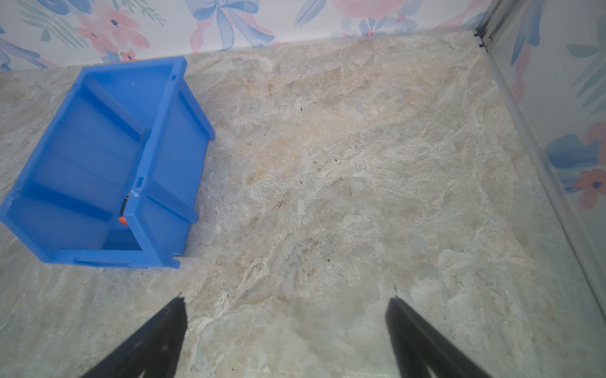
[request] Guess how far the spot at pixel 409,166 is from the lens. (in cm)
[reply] 29.5 cm
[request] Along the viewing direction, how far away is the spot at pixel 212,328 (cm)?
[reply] 24.6 cm
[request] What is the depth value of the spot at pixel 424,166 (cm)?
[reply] 29.3 cm
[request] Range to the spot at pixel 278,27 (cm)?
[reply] 42.6 cm
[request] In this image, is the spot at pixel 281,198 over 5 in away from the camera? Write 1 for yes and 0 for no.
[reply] 1
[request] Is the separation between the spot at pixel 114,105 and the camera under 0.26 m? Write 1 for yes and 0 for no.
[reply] 0
